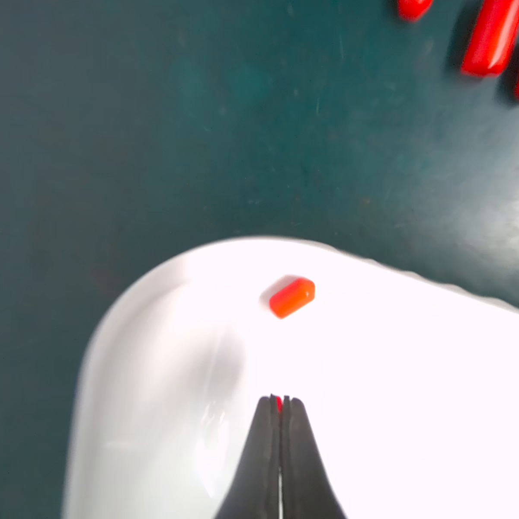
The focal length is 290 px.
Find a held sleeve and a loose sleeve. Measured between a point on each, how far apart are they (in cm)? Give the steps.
Held sleeve: pixel (279, 402), depth: about 9.4 cm
Loose sleeve: pixel (292, 297), depth: about 11.7 cm
Gap in the image plane: about 2.9 cm
Depth gap = 11.7 - 9.4 = 2.3 cm
Total distance = sqrt(gap in the image plane^2 + depth gap^2) = sqrt(2.9^2 + 2.3^2) = 3.7 cm
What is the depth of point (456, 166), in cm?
11.0
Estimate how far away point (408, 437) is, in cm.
12.4
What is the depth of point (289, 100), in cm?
11.4
